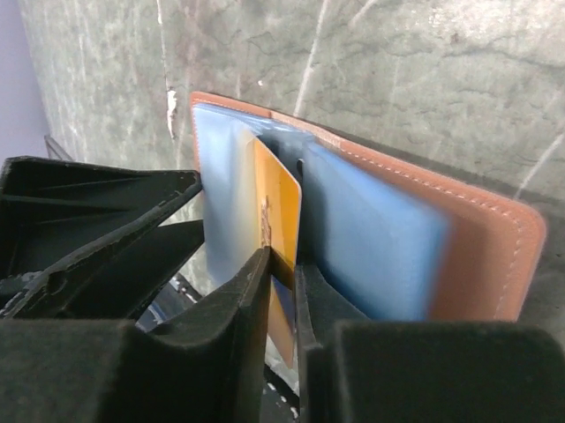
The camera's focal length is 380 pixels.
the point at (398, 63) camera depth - 10.0 cm
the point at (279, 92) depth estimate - 14.2 cm
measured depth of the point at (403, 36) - 9.6 cm
